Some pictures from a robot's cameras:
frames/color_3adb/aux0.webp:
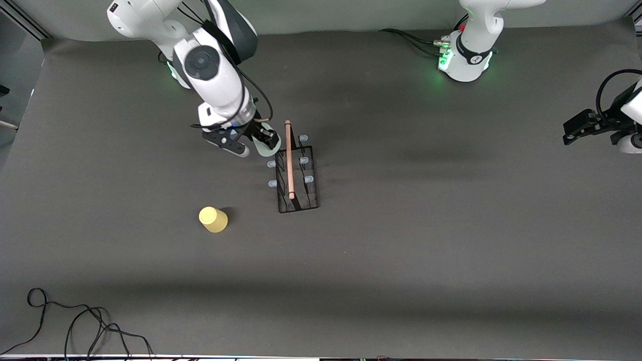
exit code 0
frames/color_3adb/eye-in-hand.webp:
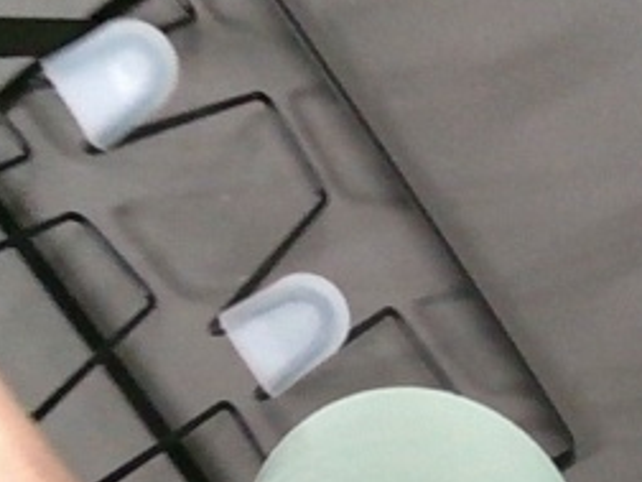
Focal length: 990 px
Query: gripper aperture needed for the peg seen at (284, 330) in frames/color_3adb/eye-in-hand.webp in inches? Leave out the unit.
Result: 1.0
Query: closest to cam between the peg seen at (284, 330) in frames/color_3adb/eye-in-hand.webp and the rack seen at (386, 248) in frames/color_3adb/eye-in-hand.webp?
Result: peg
